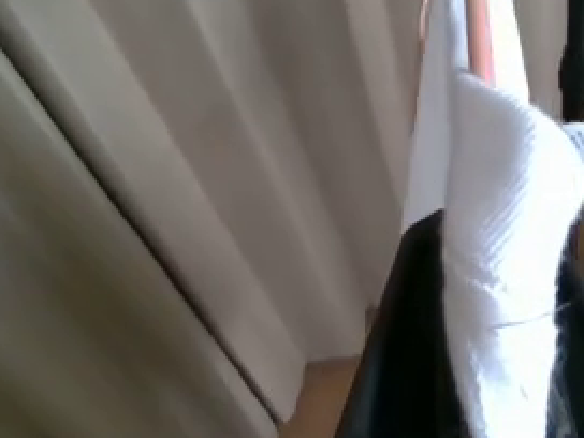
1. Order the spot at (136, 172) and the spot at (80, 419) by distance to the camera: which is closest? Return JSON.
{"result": "spot at (136, 172)"}
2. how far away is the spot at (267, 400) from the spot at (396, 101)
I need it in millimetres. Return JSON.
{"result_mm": 580}
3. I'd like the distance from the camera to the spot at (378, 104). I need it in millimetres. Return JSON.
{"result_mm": 1091}
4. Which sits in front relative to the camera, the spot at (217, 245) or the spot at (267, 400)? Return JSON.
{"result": "spot at (217, 245)"}
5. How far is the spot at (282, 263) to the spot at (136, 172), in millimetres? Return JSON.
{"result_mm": 342}
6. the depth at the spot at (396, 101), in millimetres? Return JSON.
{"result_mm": 1173}
